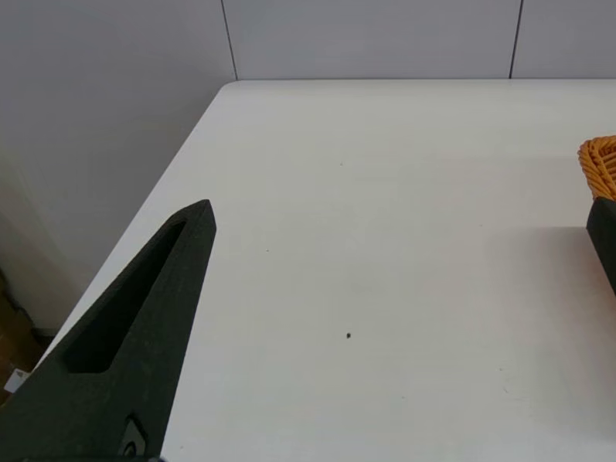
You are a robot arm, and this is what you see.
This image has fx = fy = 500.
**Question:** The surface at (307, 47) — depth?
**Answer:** 72 cm.

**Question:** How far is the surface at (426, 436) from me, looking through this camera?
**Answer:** 30 cm.

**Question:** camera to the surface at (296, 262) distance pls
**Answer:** 43 cm.

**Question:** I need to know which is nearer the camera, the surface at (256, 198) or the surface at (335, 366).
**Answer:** The surface at (335, 366).

